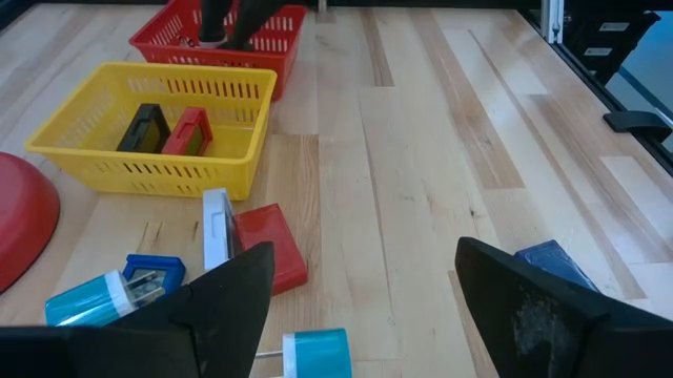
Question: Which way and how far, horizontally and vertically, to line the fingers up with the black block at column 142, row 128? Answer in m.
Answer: 0.168 to the left, then 0.011 up

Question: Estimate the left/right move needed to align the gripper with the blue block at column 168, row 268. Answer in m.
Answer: 0.120 to the left

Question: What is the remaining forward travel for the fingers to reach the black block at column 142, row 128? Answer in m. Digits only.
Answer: 0.175

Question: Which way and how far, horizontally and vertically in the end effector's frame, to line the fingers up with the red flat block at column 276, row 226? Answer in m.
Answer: 0.055 to the left, then 0.049 down

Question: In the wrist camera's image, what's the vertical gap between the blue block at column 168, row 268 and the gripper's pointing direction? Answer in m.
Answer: 0.065 down

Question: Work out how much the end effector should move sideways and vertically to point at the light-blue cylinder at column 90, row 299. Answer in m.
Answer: 0.138 to the left, then 0.056 down

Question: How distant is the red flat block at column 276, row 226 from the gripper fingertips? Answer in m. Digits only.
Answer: 0.141

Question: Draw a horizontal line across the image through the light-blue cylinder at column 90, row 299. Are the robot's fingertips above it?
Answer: yes

